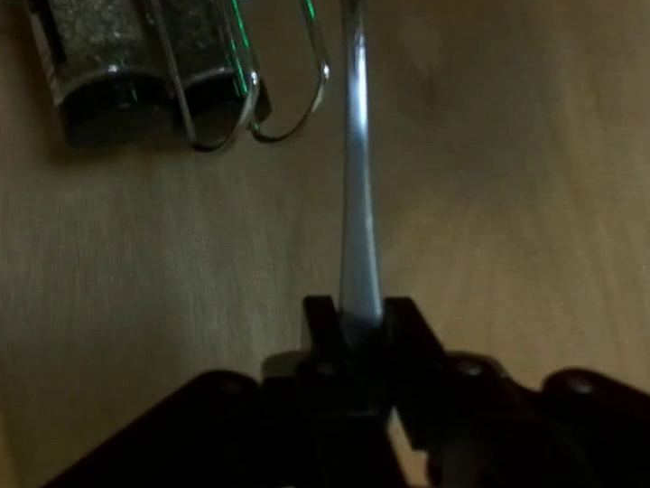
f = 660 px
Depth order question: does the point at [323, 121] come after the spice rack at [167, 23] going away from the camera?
Yes.

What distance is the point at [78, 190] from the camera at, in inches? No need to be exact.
12in.

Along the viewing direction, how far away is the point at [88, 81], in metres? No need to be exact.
0.24m.

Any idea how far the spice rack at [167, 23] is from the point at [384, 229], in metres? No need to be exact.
0.18m.

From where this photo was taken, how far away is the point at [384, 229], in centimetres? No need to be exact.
40cm.

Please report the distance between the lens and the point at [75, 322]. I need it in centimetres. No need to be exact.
29cm.

